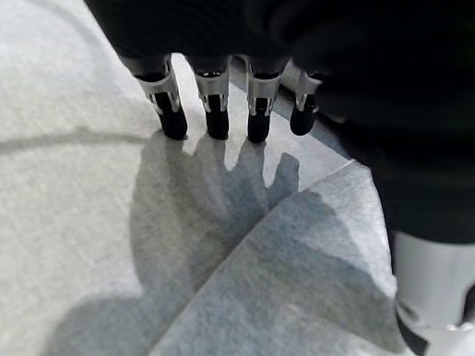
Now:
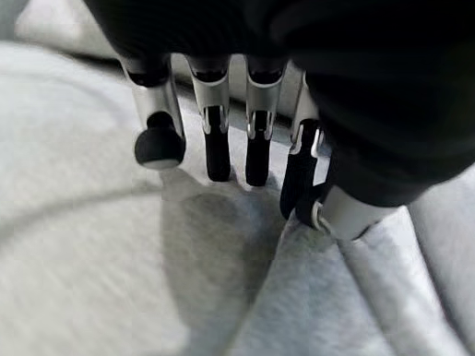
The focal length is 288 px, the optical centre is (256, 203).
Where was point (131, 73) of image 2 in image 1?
on the gripper
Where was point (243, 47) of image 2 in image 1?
on the gripper
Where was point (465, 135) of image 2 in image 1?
on the gripper
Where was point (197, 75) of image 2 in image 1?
on the gripper
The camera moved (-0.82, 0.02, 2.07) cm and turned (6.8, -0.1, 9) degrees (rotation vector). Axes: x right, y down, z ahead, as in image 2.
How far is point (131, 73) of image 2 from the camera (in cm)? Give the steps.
Match in image 1: it moves with the camera, so can't triangulate
Estimated depth: about 11.0 cm
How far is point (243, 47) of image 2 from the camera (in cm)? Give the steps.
Match in image 1: it moves with the camera, so can't triangulate
Estimated depth: about 8.2 cm
